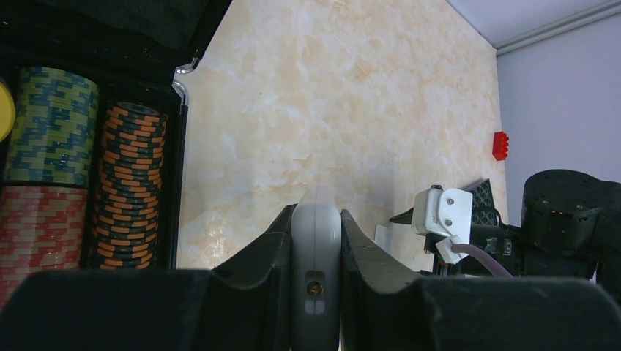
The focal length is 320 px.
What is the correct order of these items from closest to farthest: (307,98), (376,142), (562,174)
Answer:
(562,174) < (307,98) < (376,142)

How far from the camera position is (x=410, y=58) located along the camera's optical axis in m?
0.540

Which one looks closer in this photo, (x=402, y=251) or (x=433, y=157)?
(x=402, y=251)

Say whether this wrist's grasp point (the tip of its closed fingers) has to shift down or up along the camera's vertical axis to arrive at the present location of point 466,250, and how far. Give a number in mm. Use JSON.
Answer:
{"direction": "down", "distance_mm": 46}

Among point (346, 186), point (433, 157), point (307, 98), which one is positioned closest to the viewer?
point (307, 98)

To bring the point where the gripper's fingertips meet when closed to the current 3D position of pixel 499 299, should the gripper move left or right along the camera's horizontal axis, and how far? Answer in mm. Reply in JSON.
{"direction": "right", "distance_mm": 19}

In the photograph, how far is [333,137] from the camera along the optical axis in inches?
15.60

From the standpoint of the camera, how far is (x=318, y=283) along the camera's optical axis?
0.318 feet

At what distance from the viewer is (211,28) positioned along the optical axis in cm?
21.8

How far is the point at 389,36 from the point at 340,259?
487 mm

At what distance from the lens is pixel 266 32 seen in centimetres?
34.5

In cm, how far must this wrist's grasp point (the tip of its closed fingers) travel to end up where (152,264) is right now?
13.8

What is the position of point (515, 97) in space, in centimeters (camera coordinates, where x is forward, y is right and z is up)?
(84.7, 53.9, 21.1)

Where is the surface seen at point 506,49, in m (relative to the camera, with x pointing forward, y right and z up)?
(0.861, 0.524, 0.348)

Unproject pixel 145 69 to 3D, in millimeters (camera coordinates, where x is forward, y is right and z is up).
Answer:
(220, -120, 74)

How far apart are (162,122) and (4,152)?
86mm

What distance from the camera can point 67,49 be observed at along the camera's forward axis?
193 mm

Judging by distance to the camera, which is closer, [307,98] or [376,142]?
[307,98]

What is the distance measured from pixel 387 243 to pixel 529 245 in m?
0.185

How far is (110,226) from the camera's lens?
0.199 m

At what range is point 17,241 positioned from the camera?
167 millimetres

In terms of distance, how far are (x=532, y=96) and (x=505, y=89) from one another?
71 mm

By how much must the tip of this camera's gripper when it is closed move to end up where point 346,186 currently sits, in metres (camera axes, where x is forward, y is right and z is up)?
(0.253, 0.038, 0.005)

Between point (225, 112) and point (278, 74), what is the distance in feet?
0.272

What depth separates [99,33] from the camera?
0.665 ft

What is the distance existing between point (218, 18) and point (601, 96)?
87.4 cm

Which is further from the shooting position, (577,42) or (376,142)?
(577,42)
